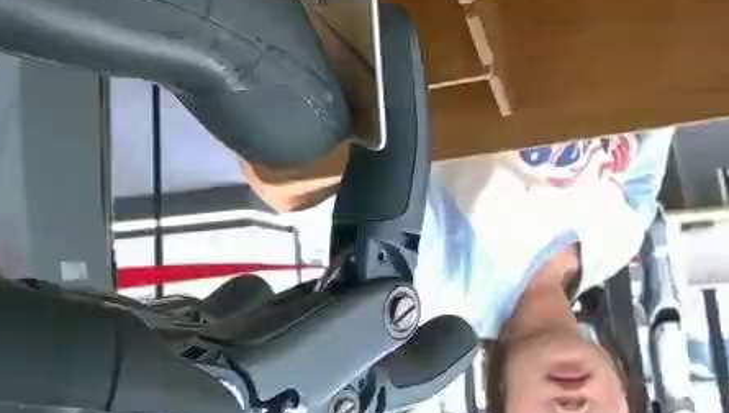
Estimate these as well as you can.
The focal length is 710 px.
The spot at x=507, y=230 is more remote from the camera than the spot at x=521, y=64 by 64 centimeters.
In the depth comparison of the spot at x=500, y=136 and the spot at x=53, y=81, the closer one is the spot at x=500, y=136.
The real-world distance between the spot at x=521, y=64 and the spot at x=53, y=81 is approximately 113 centimeters.
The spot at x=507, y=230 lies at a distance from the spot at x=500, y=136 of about 66 centimeters.
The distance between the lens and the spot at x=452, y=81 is 22 centimeters.
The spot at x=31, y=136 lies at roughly 112 centimeters from the camera.
